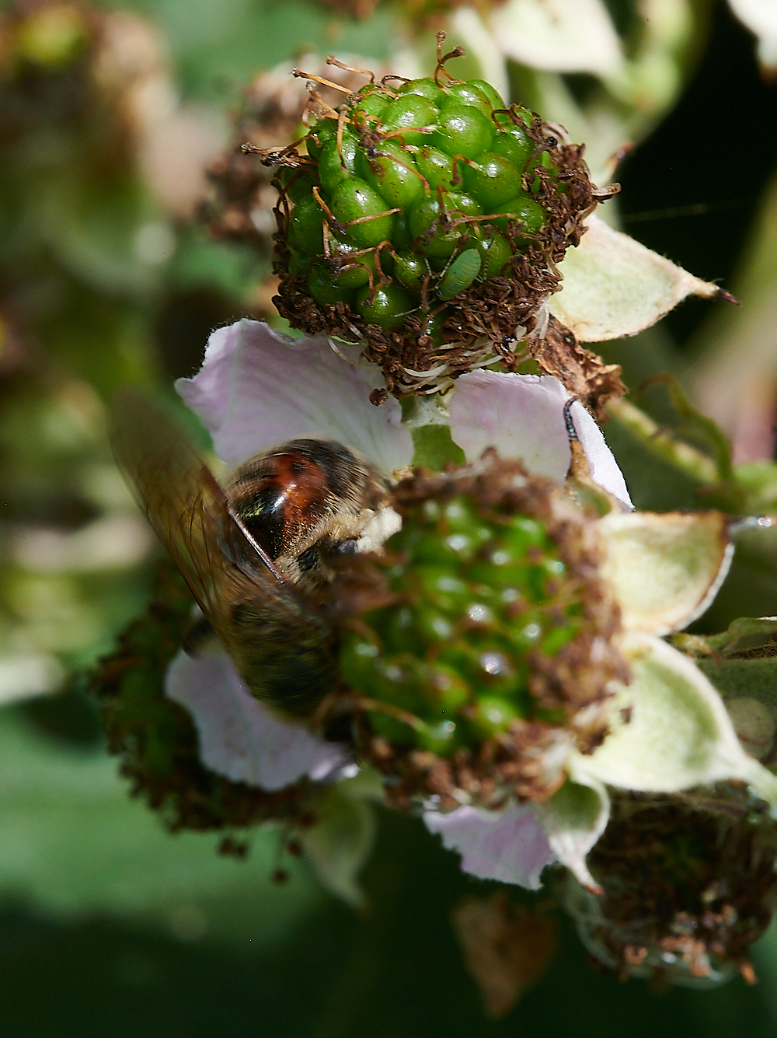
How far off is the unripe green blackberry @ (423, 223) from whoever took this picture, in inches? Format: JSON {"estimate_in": 2.6}
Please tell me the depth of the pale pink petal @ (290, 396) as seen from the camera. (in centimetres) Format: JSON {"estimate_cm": 7.3}
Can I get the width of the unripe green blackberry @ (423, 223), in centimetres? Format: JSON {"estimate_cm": 1.2}
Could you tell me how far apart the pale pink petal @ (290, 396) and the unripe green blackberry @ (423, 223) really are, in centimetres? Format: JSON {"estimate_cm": 1.1}
